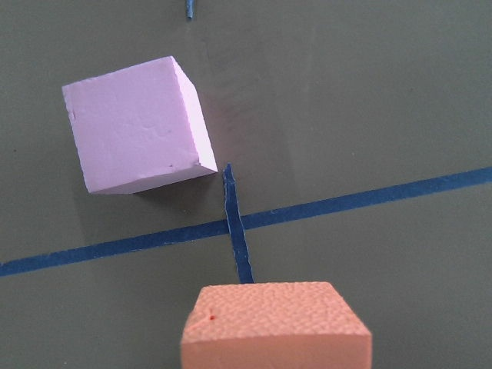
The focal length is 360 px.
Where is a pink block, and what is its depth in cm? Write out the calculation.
Position in the image: (258, 326)
Edge pixels: (185, 325), (364, 325)
Span in the image = 364 - 185 = 179 px
Physical span ≈ 5.2 cm
Distance = focal length × physical span / span in the image = 360 × 5.2 / 179 = 10.5 cm
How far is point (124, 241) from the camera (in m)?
0.24
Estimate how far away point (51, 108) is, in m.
0.25
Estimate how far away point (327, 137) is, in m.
0.24
